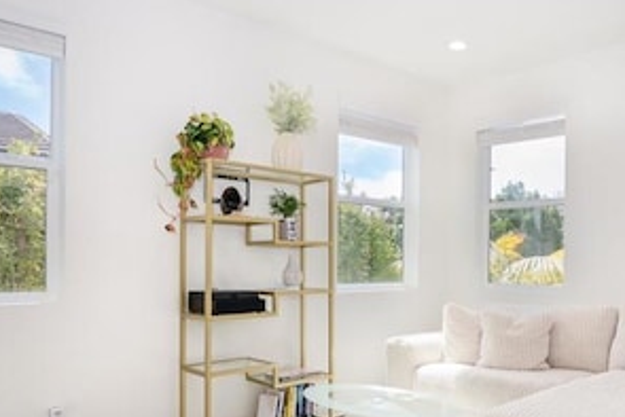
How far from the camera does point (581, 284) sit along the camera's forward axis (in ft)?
12.4

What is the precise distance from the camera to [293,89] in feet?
13.1

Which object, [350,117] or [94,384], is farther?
[350,117]

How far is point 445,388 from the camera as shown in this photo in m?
3.46

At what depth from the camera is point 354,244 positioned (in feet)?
14.4

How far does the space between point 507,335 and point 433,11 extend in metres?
2.04

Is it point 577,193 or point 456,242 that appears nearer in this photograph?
point 577,193

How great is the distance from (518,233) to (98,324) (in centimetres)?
294

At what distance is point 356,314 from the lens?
4.24m

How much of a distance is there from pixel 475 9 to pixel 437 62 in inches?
36.4

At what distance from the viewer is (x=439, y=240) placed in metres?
4.74

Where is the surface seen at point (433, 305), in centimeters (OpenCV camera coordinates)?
(102, 81, 468)

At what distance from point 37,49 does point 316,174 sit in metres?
1.52

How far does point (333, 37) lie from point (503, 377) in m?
2.47

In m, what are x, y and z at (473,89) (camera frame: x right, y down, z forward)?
(1.36, -0.97, 4.74)

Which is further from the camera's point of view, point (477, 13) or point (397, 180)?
point (397, 180)

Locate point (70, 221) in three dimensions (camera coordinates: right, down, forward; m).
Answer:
(-1.16, 0.09, 3.21)

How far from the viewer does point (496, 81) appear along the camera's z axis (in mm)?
4548

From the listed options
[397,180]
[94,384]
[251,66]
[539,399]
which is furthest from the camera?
[397,180]

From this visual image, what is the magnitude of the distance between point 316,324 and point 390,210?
1.14 metres

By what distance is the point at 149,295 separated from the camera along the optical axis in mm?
3401

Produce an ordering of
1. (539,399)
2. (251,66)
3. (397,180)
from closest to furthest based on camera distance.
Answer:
(539,399), (251,66), (397,180)

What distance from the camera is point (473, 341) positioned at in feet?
12.1
